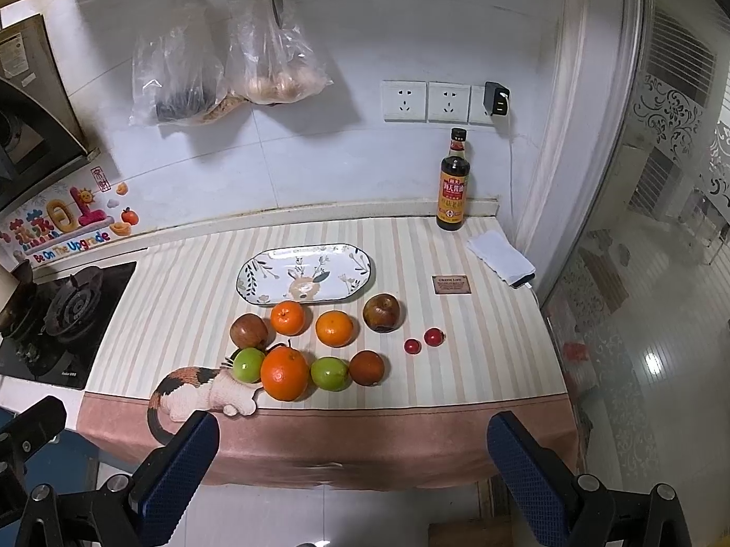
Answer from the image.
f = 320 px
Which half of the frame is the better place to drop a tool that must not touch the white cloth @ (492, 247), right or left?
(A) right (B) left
B
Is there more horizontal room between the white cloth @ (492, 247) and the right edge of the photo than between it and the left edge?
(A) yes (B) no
B
